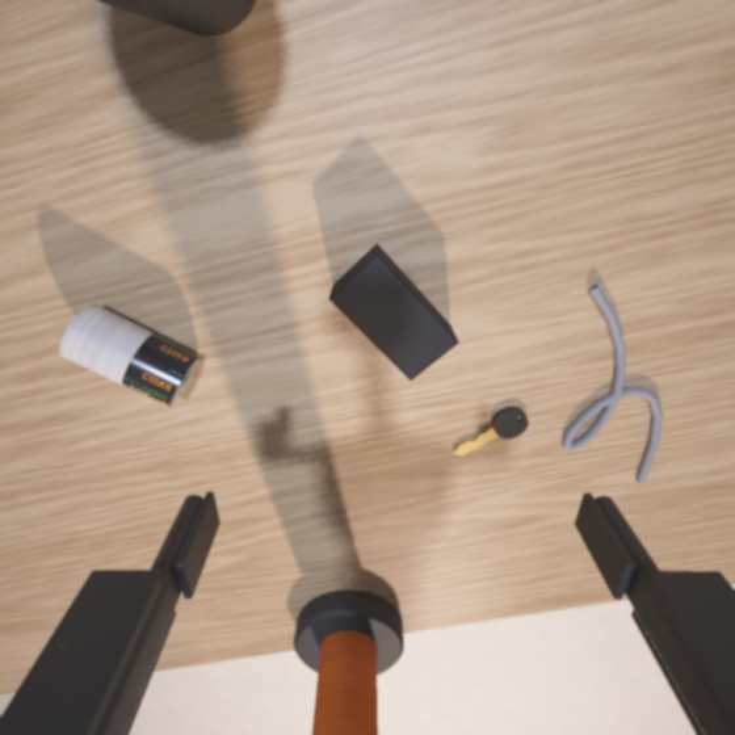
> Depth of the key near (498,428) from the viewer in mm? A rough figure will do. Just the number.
283
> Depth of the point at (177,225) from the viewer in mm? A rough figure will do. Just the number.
233
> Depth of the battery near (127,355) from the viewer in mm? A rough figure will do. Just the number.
232
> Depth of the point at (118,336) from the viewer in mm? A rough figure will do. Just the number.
233
